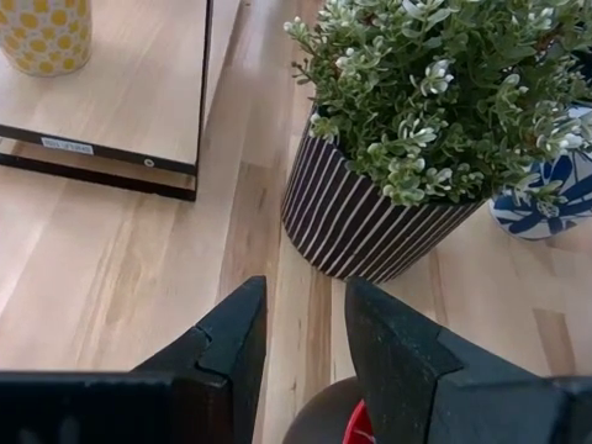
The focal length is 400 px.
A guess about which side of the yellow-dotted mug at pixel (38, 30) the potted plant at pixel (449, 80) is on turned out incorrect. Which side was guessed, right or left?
left

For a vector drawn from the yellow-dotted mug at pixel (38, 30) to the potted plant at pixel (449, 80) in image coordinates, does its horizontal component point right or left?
right

